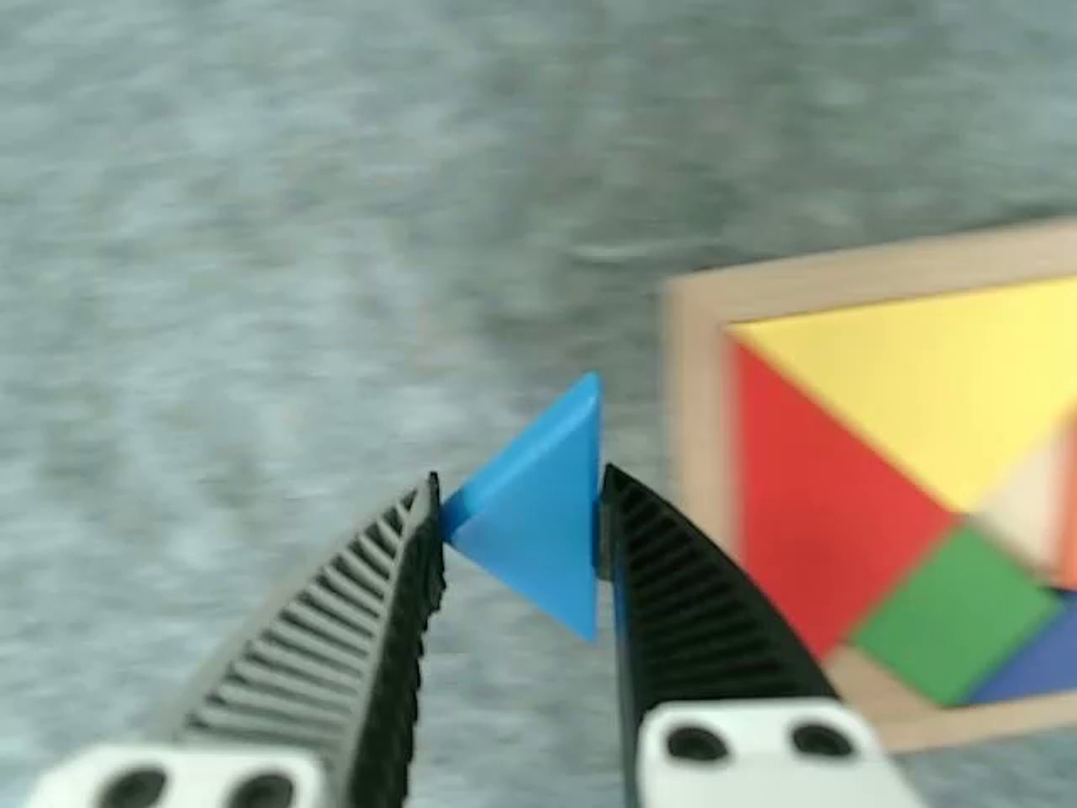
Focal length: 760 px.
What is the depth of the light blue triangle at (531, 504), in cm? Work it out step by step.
Actual size ~ 2.4 cm
Endpoints: (445, 503), (598, 505)
Apparent size = sqrt((598 - 445)**2 + (505 - 503)**2) = 153 px
Distance = focal length * actual size / apparent size = 760 * 2.4 / 153 = 11.9 cm
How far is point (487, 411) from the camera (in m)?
0.157
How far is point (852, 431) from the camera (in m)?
0.151
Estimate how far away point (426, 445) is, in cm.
15.9
